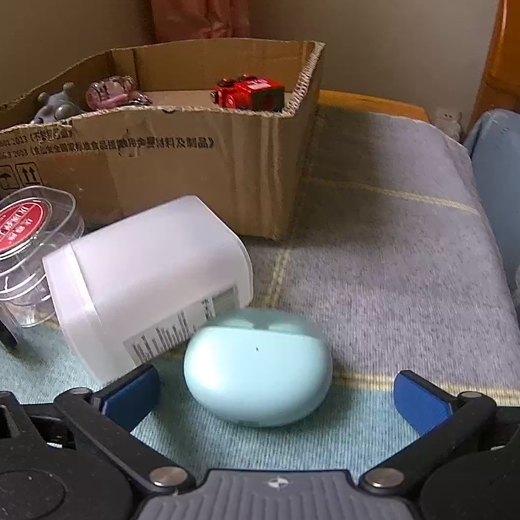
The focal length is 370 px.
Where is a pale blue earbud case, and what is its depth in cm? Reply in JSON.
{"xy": [259, 372], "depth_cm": 13.4}
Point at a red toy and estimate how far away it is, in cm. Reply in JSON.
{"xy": [249, 92], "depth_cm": 27.5}
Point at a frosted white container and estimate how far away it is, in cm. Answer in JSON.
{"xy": [153, 278], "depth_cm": 13.8}
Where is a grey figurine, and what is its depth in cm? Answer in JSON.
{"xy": [54, 106], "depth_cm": 23.5}
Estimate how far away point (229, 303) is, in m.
0.16
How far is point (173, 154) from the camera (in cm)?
16.9
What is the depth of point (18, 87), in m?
0.43
